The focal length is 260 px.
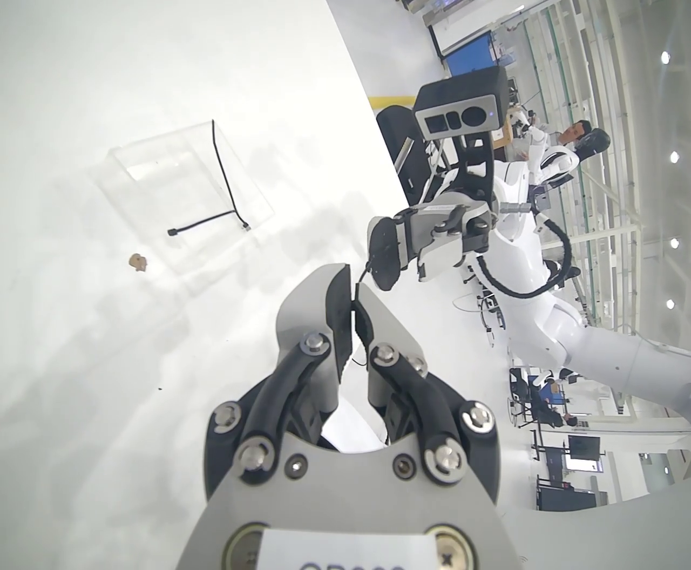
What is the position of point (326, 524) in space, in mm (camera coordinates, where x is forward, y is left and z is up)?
(48, 5, -47)

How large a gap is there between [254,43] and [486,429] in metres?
0.468

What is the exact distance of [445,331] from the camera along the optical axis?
9.765 feet

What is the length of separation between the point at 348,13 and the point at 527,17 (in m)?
3.771

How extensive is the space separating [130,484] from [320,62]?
607 mm

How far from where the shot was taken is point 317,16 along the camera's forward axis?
455 millimetres

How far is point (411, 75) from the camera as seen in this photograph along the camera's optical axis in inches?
126.67

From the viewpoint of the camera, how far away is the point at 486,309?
4210 millimetres

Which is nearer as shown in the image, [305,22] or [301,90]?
[301,90]

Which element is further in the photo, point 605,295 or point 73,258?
point 605,295

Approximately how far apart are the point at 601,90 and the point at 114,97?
6.445m

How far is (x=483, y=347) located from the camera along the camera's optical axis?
3.953m

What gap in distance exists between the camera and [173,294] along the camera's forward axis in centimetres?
20.6

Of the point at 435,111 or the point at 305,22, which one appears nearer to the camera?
the point at 435,111

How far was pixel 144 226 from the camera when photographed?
0.197 metres

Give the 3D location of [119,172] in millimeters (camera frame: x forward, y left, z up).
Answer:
(188, 179, 87)

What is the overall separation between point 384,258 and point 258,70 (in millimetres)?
305

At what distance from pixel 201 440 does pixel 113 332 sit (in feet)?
0.353

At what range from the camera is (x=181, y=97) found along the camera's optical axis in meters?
0.235

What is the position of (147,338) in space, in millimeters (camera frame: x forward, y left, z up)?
(187, 153, -40)

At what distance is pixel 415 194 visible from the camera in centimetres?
121.3

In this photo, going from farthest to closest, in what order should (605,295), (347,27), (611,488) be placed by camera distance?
(605,295), (611,488), (347,27)

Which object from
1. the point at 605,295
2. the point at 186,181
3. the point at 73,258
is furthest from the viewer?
the point at 605,295
